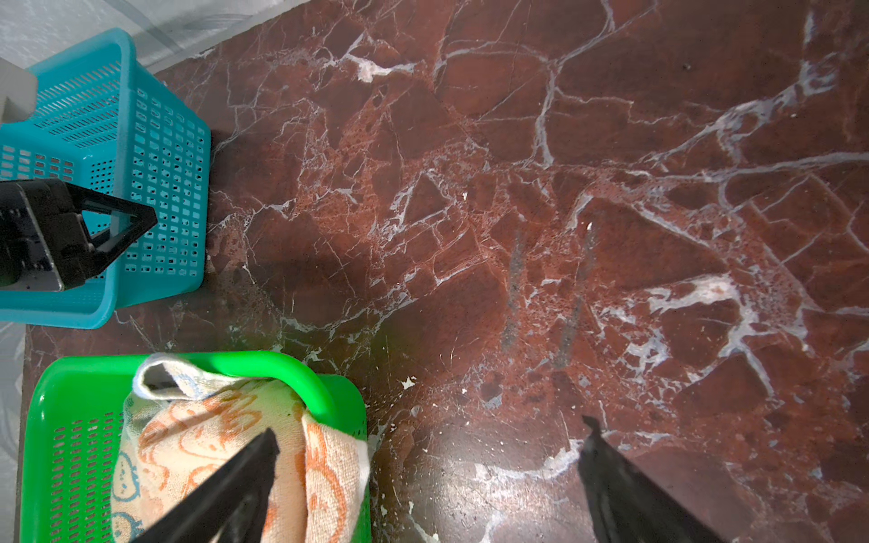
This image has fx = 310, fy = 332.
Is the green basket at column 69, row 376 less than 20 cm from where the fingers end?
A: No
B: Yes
A
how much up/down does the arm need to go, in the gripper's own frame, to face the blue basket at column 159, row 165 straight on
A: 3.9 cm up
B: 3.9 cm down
A
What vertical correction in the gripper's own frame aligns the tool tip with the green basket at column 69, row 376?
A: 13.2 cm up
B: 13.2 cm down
B
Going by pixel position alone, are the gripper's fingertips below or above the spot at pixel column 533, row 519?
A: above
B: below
A
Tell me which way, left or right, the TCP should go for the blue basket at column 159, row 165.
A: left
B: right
A
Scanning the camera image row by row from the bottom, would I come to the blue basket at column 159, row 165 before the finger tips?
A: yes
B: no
B
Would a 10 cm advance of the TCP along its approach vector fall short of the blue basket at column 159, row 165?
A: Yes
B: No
A
